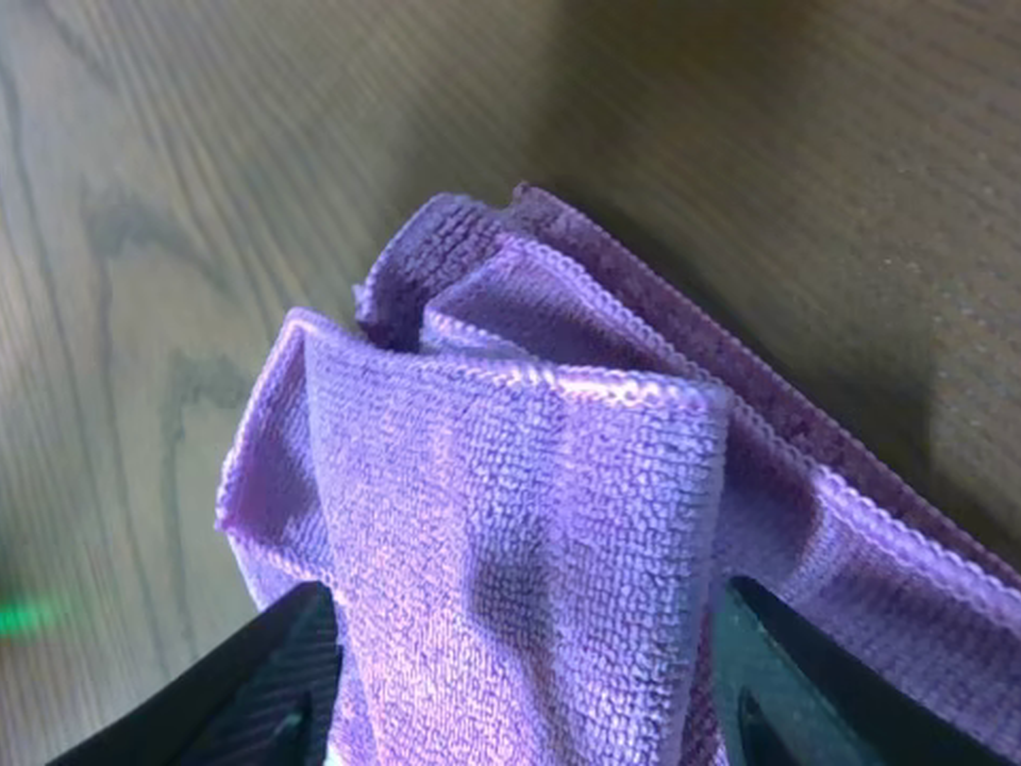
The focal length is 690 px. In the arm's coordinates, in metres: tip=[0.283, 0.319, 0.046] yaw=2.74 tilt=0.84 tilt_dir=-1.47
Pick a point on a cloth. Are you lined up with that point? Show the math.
Cloth: at (524, 464)
Where the gripper would land if lowered straight down: (544, 629)
Gap right in the picture ≈ -0.001 m
Gap up in the picture ≈ 0.025 m
Picture right, in the arm's axes = (cos(yaw), sin(yaw)) = (cos(2.74), sin(2.74)) = (-0.920, 0.391)
Picture up, in the arm's axes = (-sin(yaw), cos(yaw)) = (-0.391, -0.920)
Move = gap right × picture right + gap up × picture up = -0.001 × (-0.920, 0.391) + 0.025 × (-0.391, -0.920) = (-0.009, -0.023) m
Target = tip + move = (0.283, 0.319) + (-0.009, -0.023) = (0.274, 0.296) m
Distance to move = √((-0.009)² + (-0.023)²) = 0.025 m
Lined up (within 0.02 m)? 0.025 ≥ 0.02, so no
